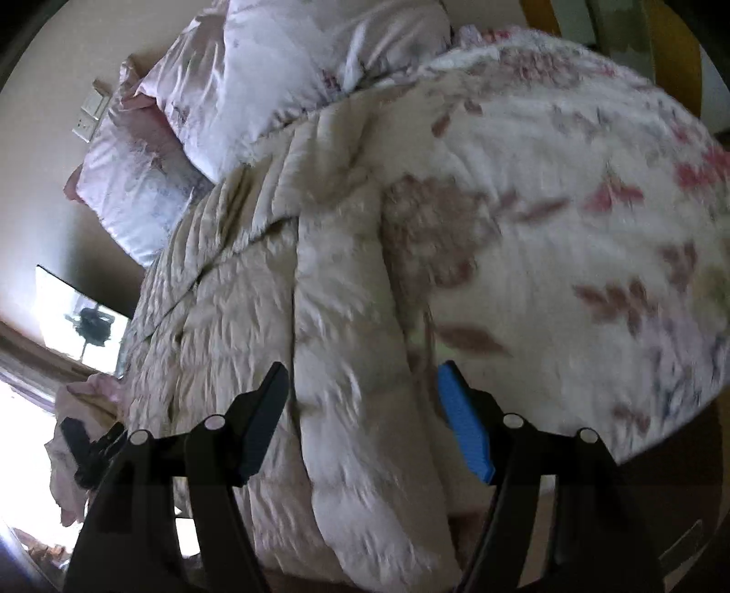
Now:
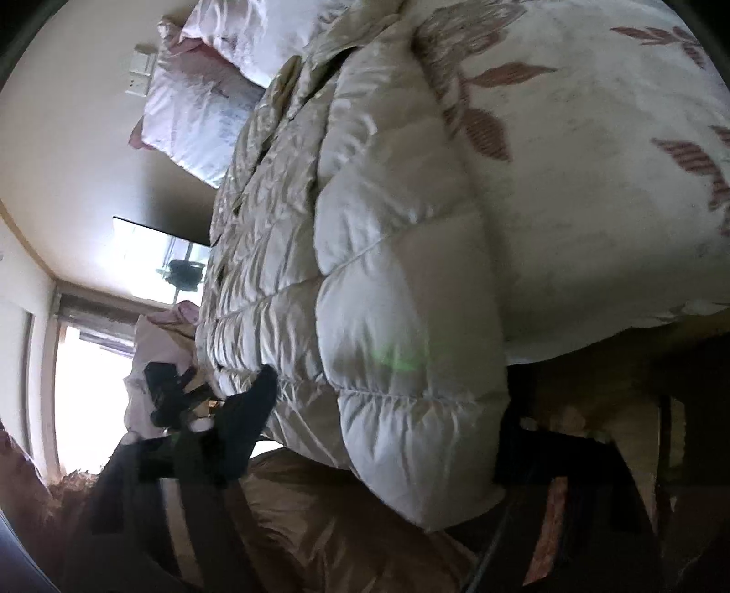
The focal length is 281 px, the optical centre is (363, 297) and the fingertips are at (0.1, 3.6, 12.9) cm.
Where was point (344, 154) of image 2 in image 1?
[327, 395]
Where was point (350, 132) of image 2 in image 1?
[332, 376]
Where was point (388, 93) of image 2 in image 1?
[366, 340]
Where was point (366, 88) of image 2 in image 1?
[340, 311]
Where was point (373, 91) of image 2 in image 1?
[350, 326]
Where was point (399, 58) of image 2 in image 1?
[373, 276]
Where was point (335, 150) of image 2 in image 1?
[315, 383]
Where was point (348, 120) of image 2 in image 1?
[327, 356]
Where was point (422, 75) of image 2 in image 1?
[393, 307]
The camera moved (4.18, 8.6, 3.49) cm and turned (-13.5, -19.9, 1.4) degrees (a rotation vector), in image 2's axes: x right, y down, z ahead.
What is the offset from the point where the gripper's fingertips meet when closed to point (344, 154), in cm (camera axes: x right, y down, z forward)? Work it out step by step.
Same point in image 1: (327, 395)
Lens distortion: too large to triangulate
Depth ≈ 12.4 cm
Right of the camera ≈ -0.9 cm
Down from the camera ≈ -7.0 cm
Offset = (right, down, depth) − fingertips = (-0.9, -7.0, 12.4) − (0.1, 3.6, 12.9) = (-1.0, -10.6, -0.5) cm
Is that point where the fingertips would close? no
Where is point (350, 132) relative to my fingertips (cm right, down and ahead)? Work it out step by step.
Same point in image 1: (332, 376)
Lens distortion: too large to triangulate
Depth ≈ 12.2 cm
Right of the camera ≈ -0.6 cm
Down from the camera ≈ -8.2 cm
Offset = (right, down, depth) − fingertips = (-0.6, -8.2, 12.2) − (0.1, 3.6, 12.9) = (-0.7, -11.8, -0.7) cm
Is that point where the fingertips would close? no
